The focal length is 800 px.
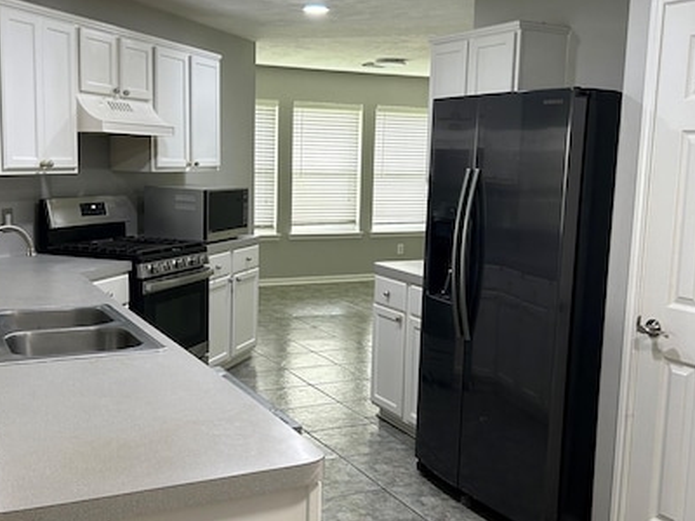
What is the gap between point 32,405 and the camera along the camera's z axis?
1789mm

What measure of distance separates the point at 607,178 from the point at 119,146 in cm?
316

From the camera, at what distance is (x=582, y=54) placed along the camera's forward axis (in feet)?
12.9

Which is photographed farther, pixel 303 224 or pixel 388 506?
pixel 303 224

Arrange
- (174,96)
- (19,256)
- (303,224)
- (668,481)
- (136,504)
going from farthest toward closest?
1. (303,224)
2. (174,96)
3. (19,256)
4. (668,481)
5. (136,504)

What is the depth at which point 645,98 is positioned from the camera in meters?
2.83

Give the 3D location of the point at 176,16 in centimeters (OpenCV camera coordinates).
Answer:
(-118, -168, 549)

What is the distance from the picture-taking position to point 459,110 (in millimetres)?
3421

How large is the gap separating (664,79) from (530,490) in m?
1.60

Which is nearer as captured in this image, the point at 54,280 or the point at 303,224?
the point at 54,280

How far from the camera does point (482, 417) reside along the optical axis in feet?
10.9

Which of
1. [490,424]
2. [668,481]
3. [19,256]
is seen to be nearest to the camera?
[668,481]

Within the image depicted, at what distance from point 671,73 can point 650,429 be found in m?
1.25

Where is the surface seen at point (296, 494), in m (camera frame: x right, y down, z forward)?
(-0.10, 0.46, 1.55)

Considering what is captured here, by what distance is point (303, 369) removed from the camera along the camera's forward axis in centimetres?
564

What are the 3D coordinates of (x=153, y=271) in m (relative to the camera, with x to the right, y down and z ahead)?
(-1.04, 0.06, 4.27)

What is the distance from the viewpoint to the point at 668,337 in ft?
9.10

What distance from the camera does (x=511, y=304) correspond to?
3134mm

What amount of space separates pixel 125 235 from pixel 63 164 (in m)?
1.10

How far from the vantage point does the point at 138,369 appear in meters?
2.12

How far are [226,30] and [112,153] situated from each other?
1.64 m

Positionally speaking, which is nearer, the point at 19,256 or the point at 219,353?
the point at 19,256

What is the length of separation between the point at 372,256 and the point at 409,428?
17.6 feet
